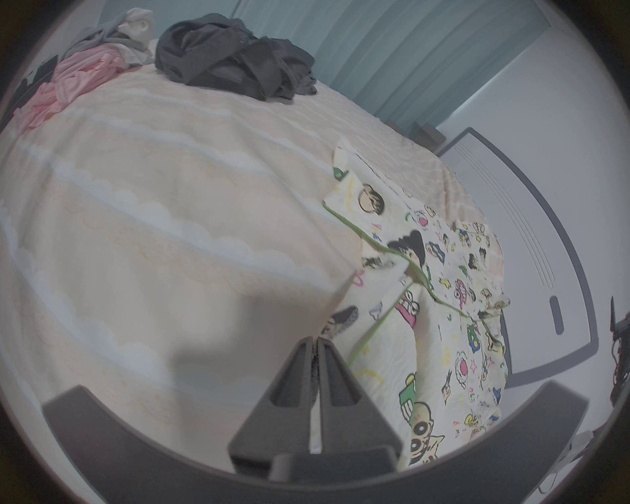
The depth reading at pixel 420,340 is 5.0 in.
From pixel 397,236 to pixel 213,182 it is 7.2 in.
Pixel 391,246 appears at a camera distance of 6.5 in.
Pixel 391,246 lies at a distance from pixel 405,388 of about 5.0 in.
